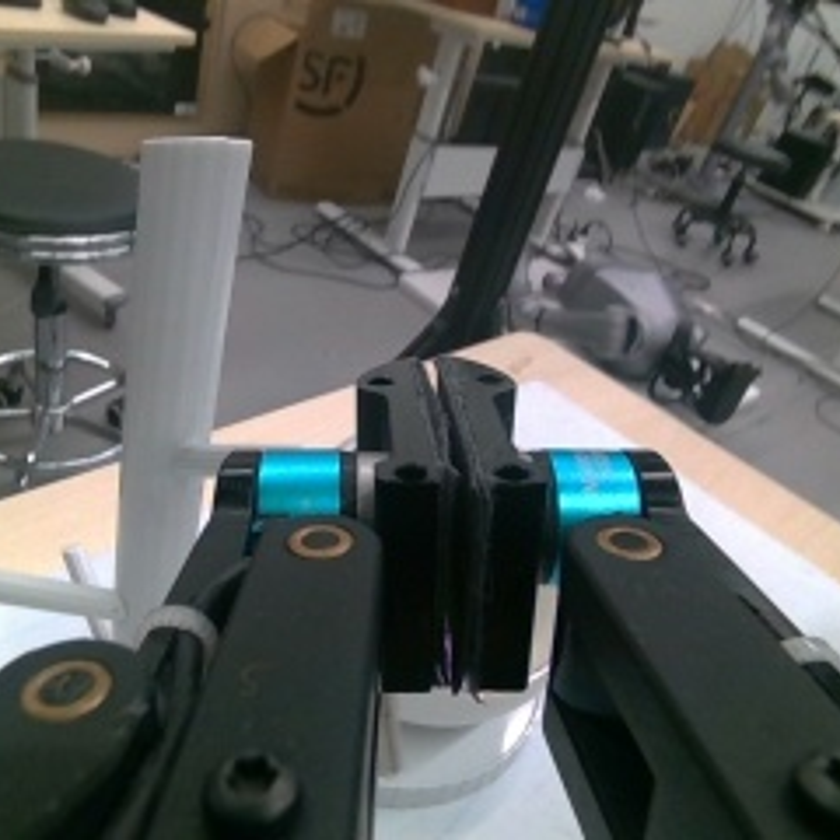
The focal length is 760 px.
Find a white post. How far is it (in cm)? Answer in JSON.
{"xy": [194, 166], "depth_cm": 13.3}
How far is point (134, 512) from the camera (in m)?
0.177
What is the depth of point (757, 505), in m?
0.583
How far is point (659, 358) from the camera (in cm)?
200.2
